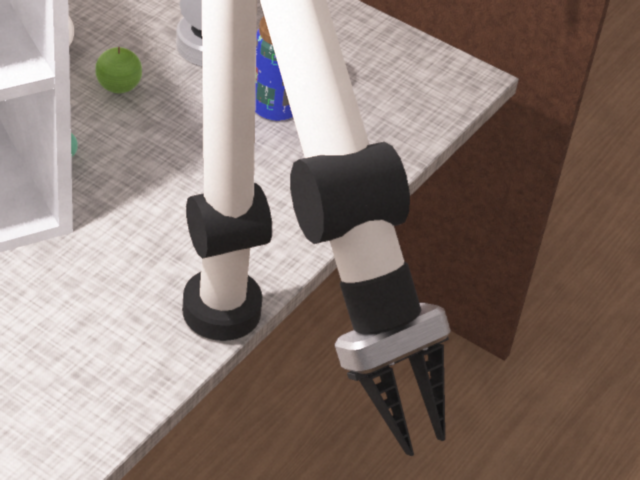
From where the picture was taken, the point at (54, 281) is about 1.84m away.
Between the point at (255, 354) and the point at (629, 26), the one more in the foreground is the point at (255, 354).
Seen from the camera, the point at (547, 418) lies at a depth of 2.88m.
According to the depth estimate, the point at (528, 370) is 2.96m from the camera.
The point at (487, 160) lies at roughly 2.71m from the camera.
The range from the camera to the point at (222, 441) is 2.77m.
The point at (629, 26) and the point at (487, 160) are 1.26m apart.
